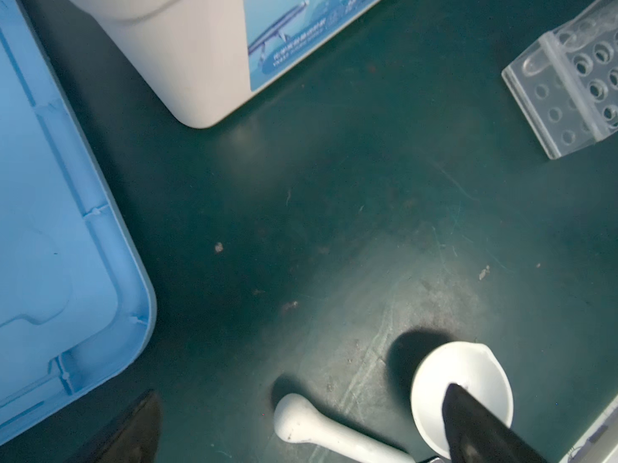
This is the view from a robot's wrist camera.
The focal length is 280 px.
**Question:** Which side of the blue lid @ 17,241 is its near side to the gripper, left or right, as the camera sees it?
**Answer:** right

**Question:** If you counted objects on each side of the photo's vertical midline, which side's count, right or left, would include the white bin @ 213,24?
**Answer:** left

